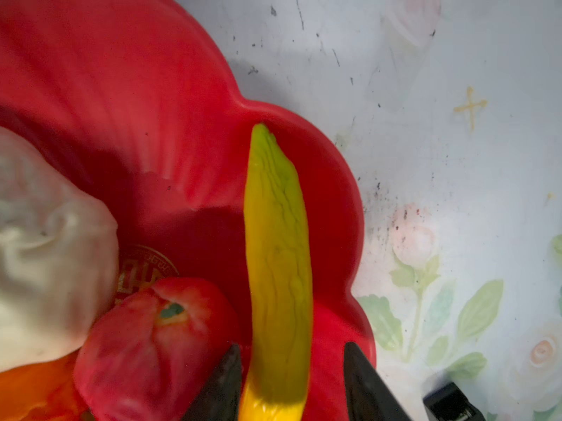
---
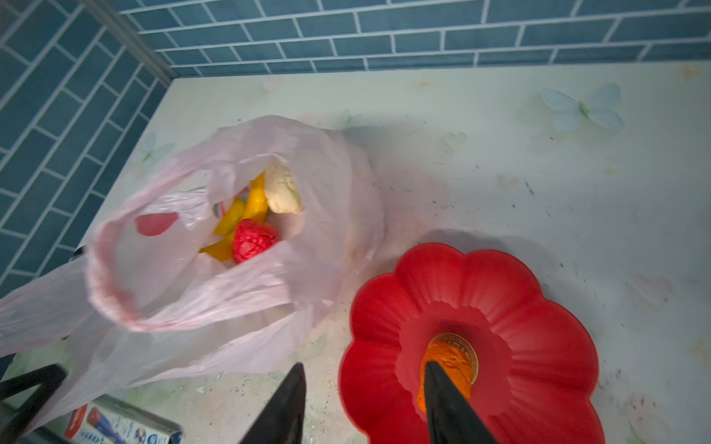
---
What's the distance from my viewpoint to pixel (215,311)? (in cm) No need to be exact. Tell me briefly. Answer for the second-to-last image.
Maybe 10 cm.
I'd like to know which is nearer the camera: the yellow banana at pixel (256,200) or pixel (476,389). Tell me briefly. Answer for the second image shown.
Pretty sure it's pixel (476,389).
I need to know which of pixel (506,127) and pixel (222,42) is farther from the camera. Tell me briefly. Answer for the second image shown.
Pixel (222,42) is the farther one.
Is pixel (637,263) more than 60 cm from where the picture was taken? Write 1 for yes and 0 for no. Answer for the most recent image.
0
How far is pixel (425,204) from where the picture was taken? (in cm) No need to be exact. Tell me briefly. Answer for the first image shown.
The camera is 16 cm from pixel (425,204).
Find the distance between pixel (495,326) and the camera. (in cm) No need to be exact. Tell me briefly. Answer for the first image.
The camera is 18 cm from pixel (495,326).
